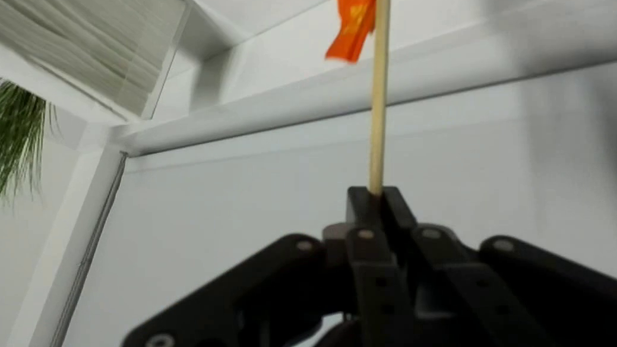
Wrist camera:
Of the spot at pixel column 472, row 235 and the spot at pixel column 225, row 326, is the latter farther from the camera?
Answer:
no
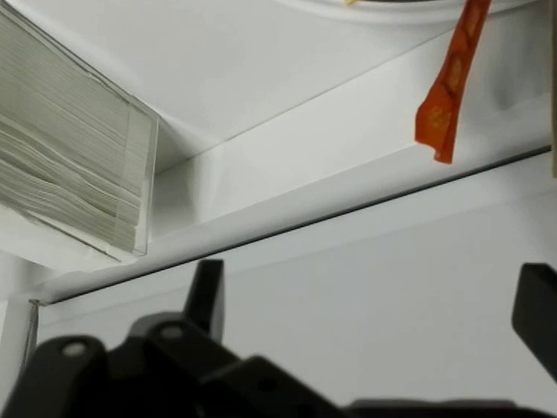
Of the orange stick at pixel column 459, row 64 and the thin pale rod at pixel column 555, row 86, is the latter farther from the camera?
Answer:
yes
